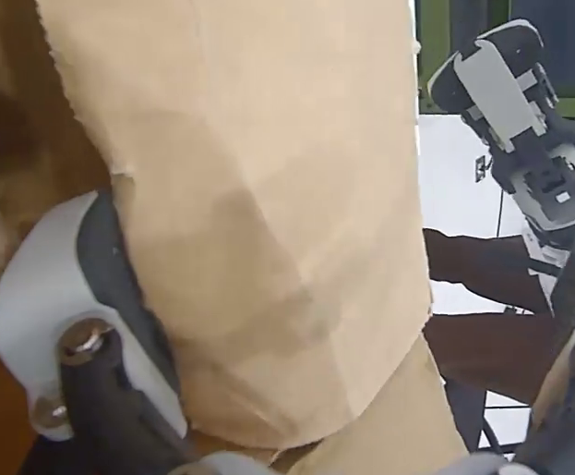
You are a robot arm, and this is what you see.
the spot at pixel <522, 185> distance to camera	22 centimeters
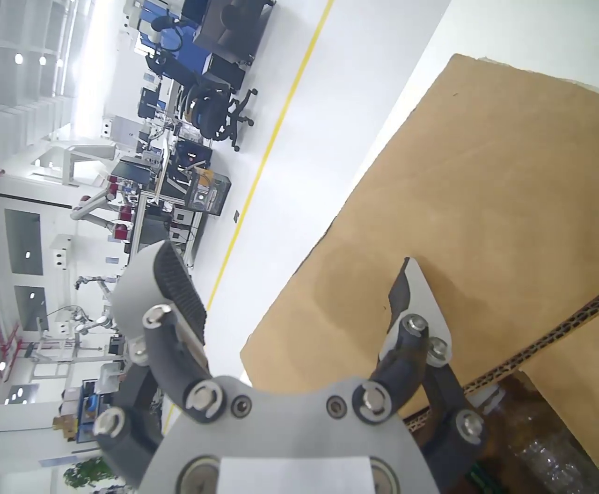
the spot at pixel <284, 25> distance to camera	227 centimeters
